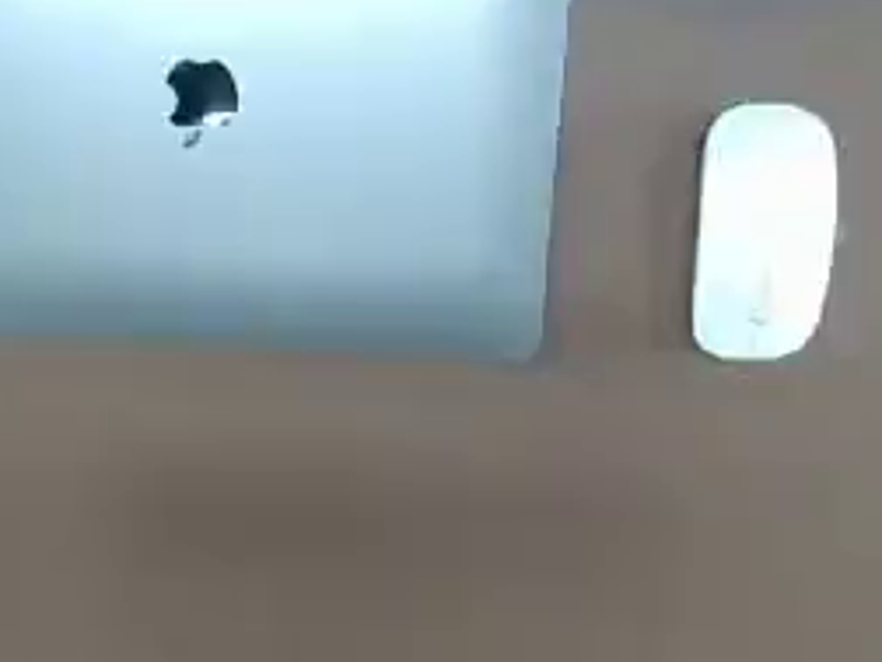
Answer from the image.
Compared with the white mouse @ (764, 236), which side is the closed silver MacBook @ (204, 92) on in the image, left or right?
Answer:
left
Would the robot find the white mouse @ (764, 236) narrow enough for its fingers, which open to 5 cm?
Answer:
no
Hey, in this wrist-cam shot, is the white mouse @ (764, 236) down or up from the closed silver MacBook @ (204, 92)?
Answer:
down
